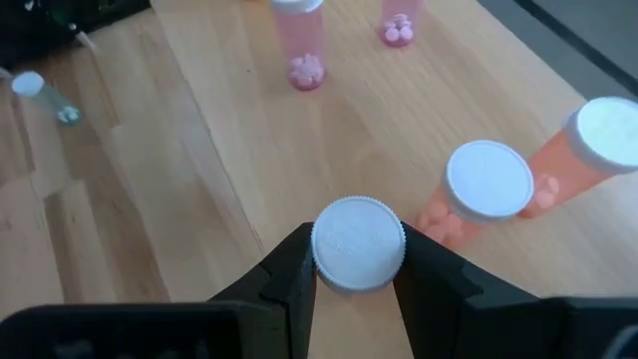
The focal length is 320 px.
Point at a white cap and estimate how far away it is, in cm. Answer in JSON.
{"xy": [357, 239], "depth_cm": 8.9}
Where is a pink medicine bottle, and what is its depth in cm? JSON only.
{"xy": [483, 192], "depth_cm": 9.7}
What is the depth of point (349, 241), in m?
0.089
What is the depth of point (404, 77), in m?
0.193
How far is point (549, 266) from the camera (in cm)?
14.7
